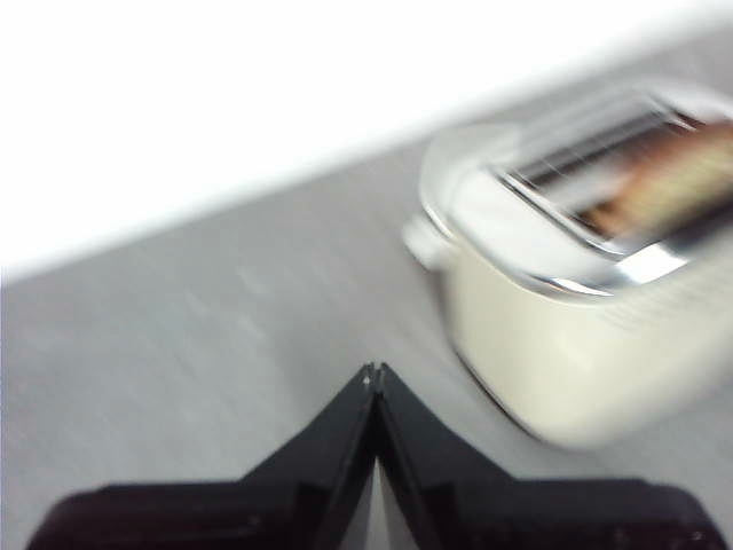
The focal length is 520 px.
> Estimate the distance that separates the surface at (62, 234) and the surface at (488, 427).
587 mm
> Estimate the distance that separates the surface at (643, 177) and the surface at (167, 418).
442 mm
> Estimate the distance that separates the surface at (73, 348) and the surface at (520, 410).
476 mm
